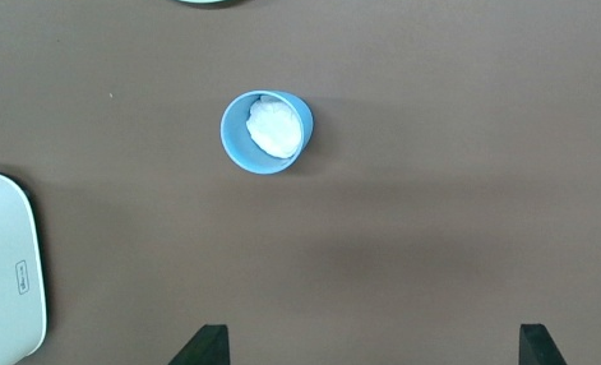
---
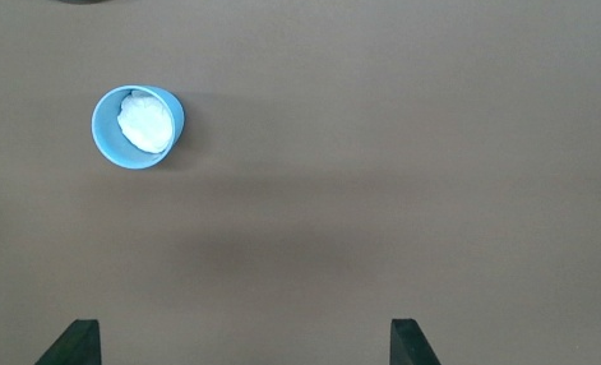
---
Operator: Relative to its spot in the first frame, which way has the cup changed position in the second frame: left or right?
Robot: left
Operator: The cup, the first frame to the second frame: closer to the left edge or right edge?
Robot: left edge
